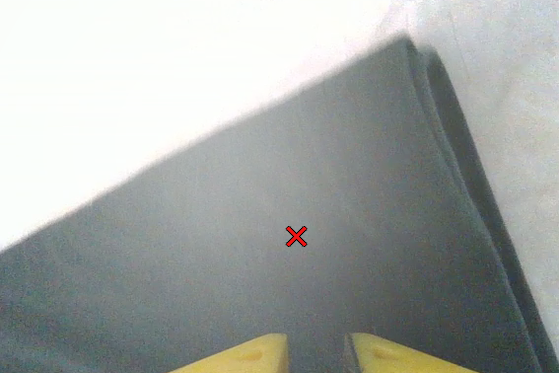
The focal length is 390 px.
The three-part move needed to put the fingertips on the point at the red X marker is 1 cm to the left, 2 cm up and 2 cm forward.
